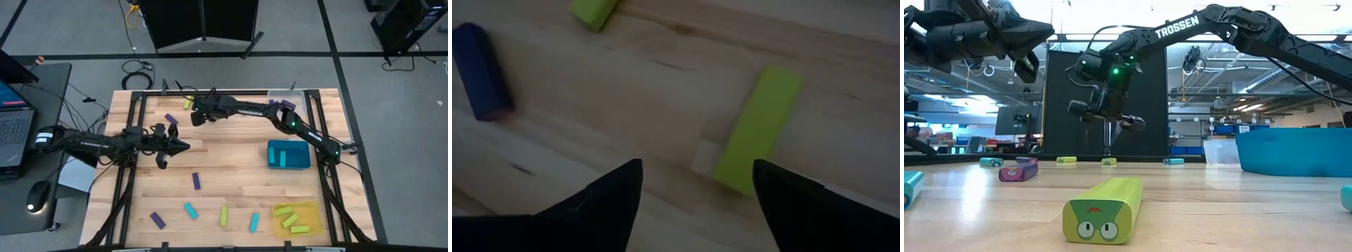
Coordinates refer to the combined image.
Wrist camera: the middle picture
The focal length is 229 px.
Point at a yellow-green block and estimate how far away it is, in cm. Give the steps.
Pixel: (758, 127)
Edge pixels: (731, 188), (785, 68)
Size in the image = √((785 − 731)² + (188 − 68)²) = 132 px
True size ≈ 7.6 cm
Distance from the camera = focal length × true size / size in the image = 229 × 7.6 / 132 = 13.2 cm
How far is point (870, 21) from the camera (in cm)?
13.9
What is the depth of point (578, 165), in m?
0.164
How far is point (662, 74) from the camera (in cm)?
15.9
